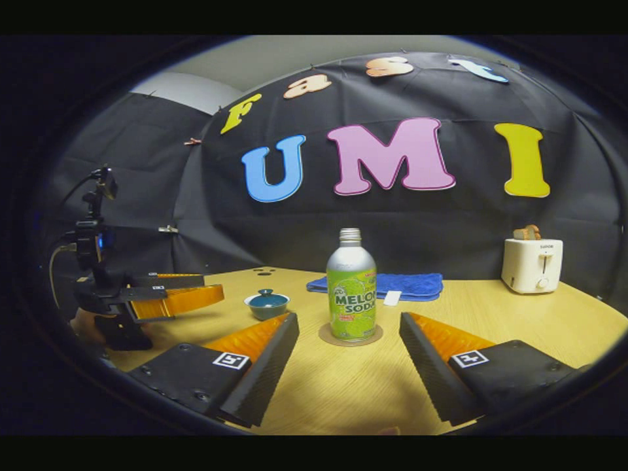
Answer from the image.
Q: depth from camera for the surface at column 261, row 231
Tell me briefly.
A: Maybe 77.8 cm.
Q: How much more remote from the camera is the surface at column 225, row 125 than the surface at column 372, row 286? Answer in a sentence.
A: I'd say 47.7 cm.
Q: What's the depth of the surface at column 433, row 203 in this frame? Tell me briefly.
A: Around 47.4 cm.
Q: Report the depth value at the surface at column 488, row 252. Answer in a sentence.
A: The surface at column 488, row 252 sits about 41.1 cm away.
